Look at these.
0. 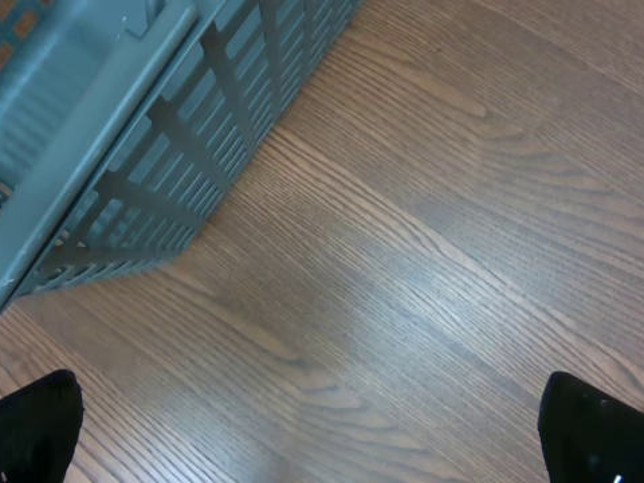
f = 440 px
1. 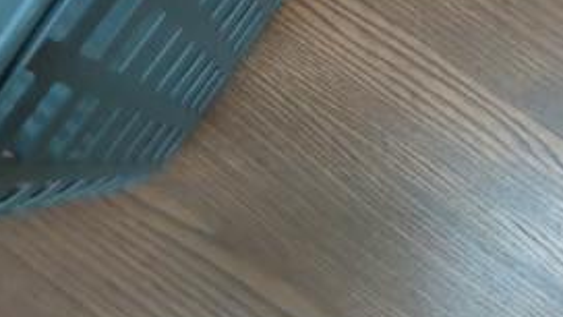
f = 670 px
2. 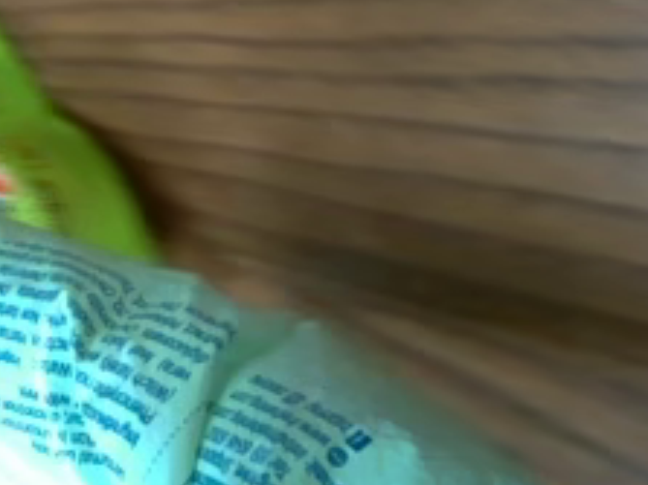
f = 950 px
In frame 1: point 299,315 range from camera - 15.6 inches
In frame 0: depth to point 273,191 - 16.0 inches
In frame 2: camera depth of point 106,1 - 9.0 inches
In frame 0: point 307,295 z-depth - 15.6 inches
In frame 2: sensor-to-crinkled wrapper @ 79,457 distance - 3.6 inches
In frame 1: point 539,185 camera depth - 14.9 inches
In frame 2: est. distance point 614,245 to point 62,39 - 6.1 inches
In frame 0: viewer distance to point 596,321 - 15.3 inches
